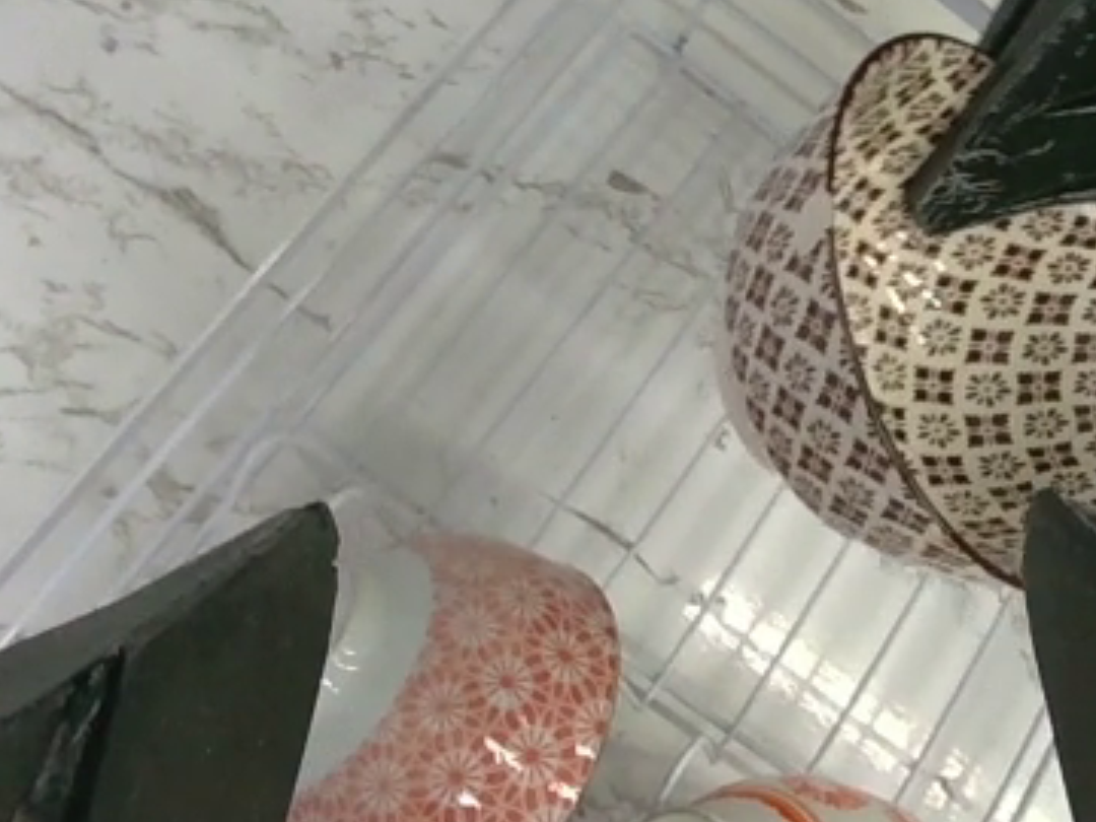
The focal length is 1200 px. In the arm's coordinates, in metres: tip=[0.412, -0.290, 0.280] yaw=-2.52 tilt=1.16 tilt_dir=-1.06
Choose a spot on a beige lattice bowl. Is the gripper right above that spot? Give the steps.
Beige lattice bowl: pixel (927, 379)
Where the gripper would land: (542, 614)
Offset right in the image ≈ 0.087 m
Offset up in the image ≈ 0.053 m
Image right, in the arm's axes = (cos(yaw), sin(yaw)) = (cos(-2.52), sin(-2.52)) = (-0.813, -0.582)
Image up, in the arm's axes = (-sin(yaw), cos(yaw)) = (0.582, -0.813)
Move = offset right · image right + offset up · image up = 0.087 · (-0.813, -0.582) + 0.053 · (0.582, -0.813) = (-0.040, -0.094) m
Target = tip + move = (0.412, -0.290) + (-0.040, -0.094) = (0.372, -0.384) m
Length of the move = √((-0.040)² + (-0.094)²) = 0.102 m
Lined up (within 0.02 m)? 0.102 ≥ 0.02, so no
